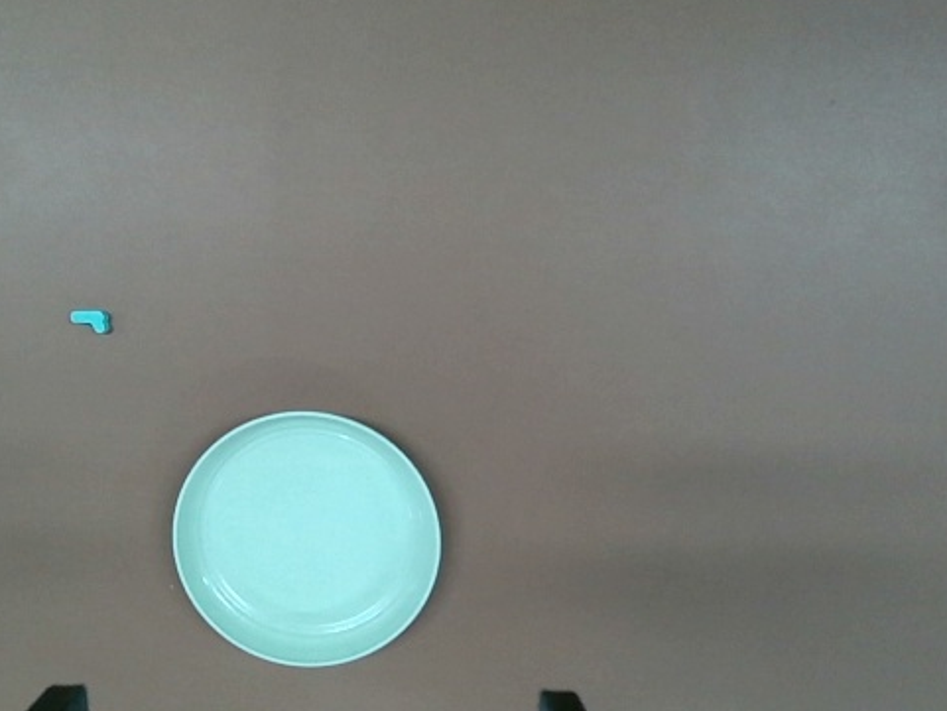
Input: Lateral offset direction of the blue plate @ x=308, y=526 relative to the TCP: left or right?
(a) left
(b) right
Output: (a)
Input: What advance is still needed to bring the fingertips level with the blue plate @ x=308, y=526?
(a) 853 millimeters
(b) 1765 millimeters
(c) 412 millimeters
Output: (c)
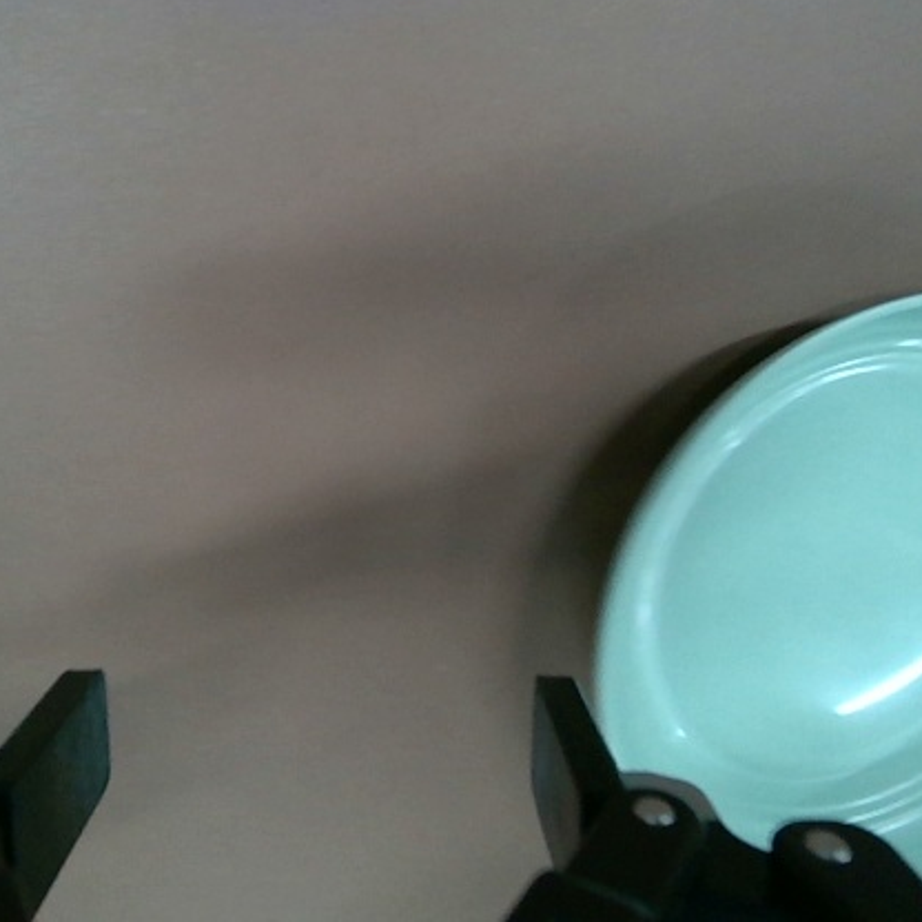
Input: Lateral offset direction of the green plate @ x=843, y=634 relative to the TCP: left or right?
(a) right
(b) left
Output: (a)
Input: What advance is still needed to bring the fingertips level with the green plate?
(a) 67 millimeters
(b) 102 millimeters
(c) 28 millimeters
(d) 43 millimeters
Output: (b)
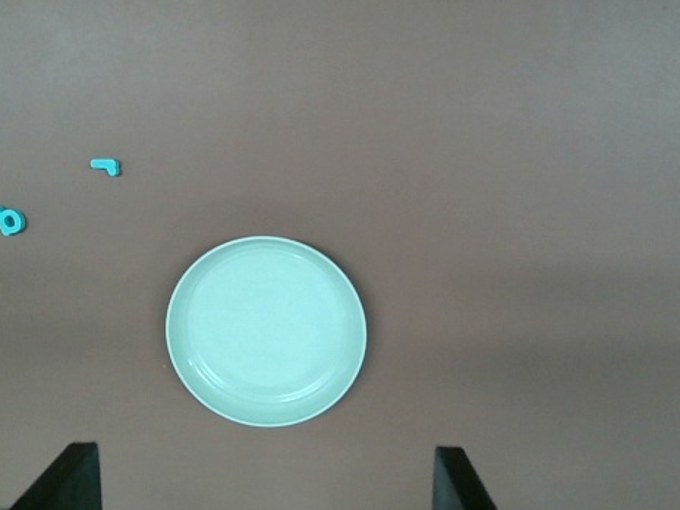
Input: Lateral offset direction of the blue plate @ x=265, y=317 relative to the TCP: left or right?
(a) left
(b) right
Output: (a)
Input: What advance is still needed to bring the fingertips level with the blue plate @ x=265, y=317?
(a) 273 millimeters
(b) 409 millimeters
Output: (b)
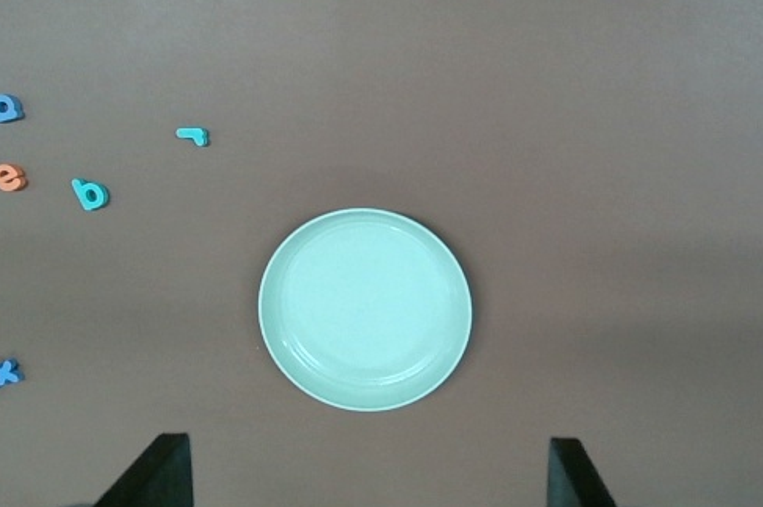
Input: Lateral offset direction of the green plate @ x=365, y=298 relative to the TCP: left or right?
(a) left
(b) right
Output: (a)
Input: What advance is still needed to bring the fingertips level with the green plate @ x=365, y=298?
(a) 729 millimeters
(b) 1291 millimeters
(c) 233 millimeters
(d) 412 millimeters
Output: (d)
